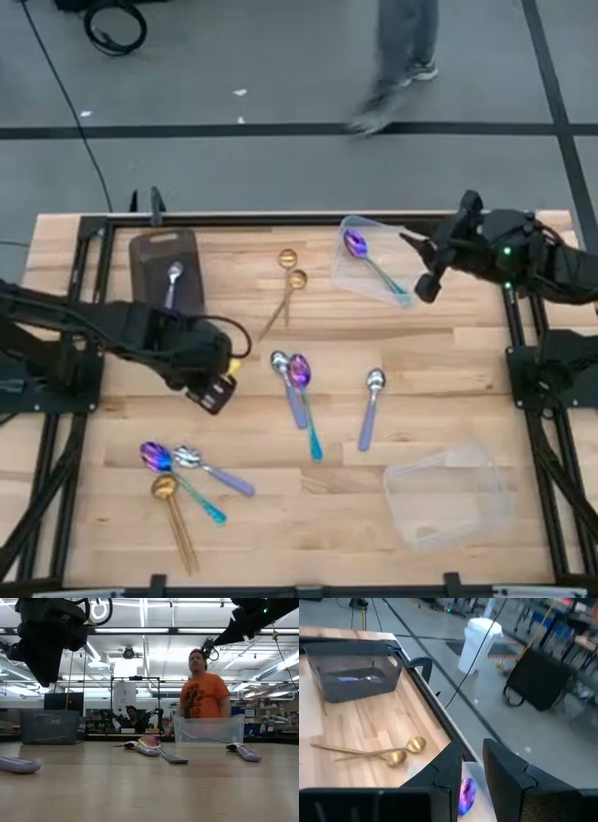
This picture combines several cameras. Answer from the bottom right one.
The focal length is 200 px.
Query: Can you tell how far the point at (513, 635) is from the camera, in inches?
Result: 170.8 in.
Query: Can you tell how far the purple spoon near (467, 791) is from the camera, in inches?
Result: 13.8 in.
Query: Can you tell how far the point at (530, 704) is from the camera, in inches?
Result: 94.5 in.
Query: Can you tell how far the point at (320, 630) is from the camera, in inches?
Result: 27.2 in.
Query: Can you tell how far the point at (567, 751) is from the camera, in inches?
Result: 76.3 in.
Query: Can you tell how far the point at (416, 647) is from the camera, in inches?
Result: 106.2 in.
